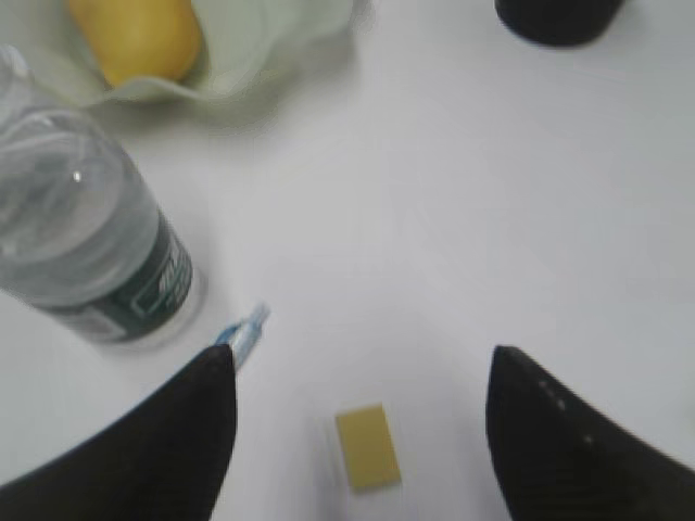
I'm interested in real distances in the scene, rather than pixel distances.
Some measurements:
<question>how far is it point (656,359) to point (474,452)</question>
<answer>A string stretched from point (656,359) to point (474,452) would measure 9.9 cm.</answer>
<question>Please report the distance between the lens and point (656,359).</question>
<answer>From the viewpoint of this photo, point (656,359) is 25.3 cm away.</answer>
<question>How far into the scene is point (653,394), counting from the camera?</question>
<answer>Relative to the camera, point (653,394) sits at a depth of 24.6 cm.</answer>
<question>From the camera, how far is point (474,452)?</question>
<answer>Point (474,452) is at a depth of 23.4 cm.</answer>
